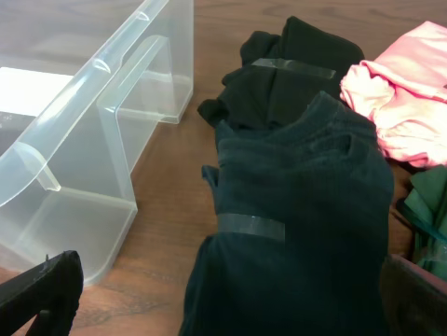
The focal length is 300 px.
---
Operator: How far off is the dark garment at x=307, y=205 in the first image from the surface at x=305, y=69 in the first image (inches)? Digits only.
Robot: 5.9
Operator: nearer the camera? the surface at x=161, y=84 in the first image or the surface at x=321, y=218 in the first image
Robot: surface at x=321, y=218 in the first image
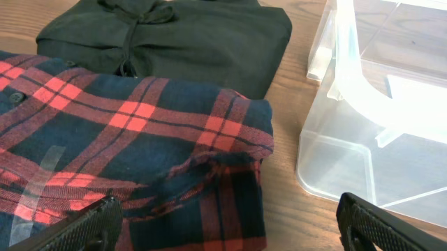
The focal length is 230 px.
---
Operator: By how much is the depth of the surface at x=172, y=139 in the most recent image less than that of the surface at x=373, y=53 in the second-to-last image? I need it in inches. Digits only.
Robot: 8.3
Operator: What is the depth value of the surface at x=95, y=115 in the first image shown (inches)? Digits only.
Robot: 6.1
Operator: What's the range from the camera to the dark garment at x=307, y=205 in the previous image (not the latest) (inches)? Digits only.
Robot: 8.1
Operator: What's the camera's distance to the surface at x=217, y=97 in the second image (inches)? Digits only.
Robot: 7.8
